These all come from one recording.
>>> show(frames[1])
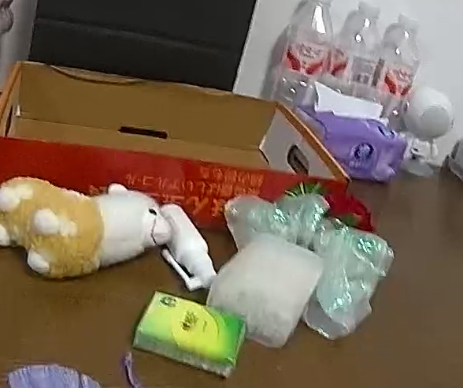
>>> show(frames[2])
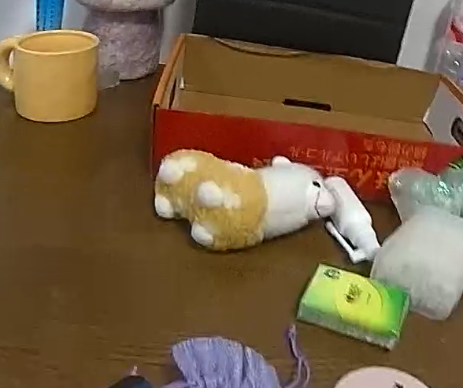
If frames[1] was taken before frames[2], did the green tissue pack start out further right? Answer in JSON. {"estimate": "no"}
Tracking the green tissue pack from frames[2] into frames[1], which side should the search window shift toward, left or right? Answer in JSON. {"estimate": "left"}
